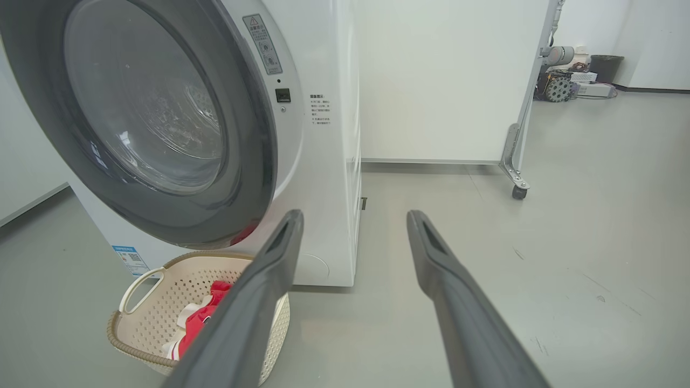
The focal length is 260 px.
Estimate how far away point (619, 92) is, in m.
2.321
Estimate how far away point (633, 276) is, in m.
0.634
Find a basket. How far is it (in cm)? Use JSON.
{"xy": [142, 326], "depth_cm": 49.0}
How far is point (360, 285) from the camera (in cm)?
67.9
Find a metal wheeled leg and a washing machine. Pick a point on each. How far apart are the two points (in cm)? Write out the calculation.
Metal wheeled leg: at (521, 187), depth ≈ 92.9 cm
Washing machine: at (130, 61), depth ≈ 42.4 cm
Gap in the image plane ≈ 100.8 cm
Depth gap = 92.9 - 42.4 = 50.5 cm
Distance = √(gap in the image plane² + depth gap²) = √(100.8² + 50.5²) = 112.7 cm
